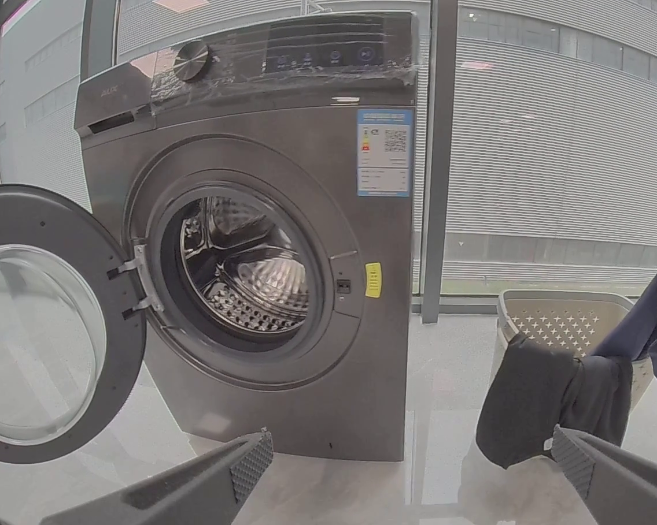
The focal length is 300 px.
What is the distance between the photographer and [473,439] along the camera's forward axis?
0.613 meters

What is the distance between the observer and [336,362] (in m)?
0.506

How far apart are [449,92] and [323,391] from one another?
92.4 cm

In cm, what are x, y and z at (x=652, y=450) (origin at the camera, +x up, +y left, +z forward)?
(-49.7, -80.9, 38.8)

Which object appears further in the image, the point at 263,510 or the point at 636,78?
the point at 636,78

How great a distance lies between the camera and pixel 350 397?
0.527m

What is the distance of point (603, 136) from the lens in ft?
2.765

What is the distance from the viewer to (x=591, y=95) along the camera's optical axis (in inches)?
31.66

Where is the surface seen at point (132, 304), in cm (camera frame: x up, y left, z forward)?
(-6.8, 35.8, 51.3)

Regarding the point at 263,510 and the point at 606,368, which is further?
the point at 263,510

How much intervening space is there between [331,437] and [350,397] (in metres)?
0.143

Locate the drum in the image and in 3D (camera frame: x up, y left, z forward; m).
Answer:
[244, 275], at (-0.033, 0.233, 0.844)

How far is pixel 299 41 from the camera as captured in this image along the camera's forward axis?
33.6 centimetres

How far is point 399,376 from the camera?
485 millimetres

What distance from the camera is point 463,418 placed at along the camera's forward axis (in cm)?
68.4

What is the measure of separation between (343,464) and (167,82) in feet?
2.637

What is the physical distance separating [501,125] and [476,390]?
0.960 m
